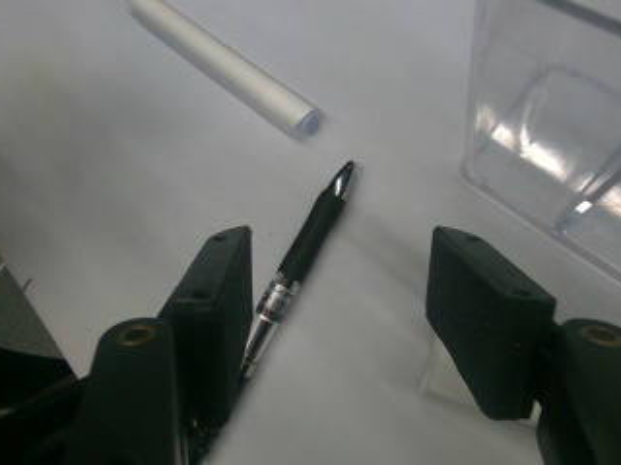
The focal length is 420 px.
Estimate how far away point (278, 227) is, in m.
0.19
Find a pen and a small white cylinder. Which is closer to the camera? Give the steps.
Pen: pixel (294, 270), depth ≈ 16.9 cm
Small white cylinder: pixel (251, 84), depth ≈ 19.7 cm
Comparison: 16.9 < 19.7
Closer: pen
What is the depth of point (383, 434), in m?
0.15
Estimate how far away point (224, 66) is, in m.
0.21
